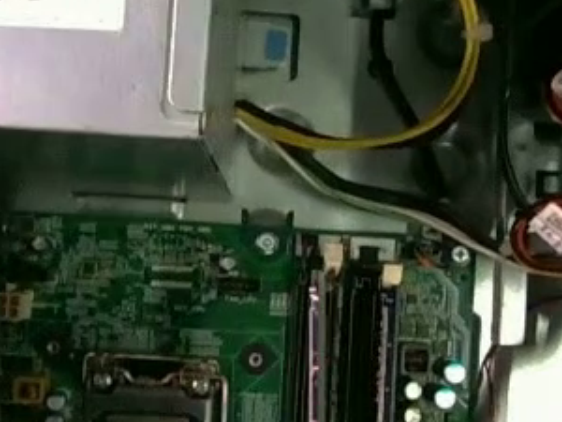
In this image, the depth of the spot at pixel (313, 280) is roughly 10.7 inches.
For the spot at pixel (195, 34) versus the spot at pixel (388, 171), closer to the camera is the spot at pixel (195, 34).
Seen from the camera, the spot at pixel (19, 379) lies at a depth of 10.4 inches.
The distance between the lens and the spot at pixel (145, 229) is 10.9 inches.
Seen from the camera, the spot at pixel (435, 47) lies at a depth of 11.6 inches.
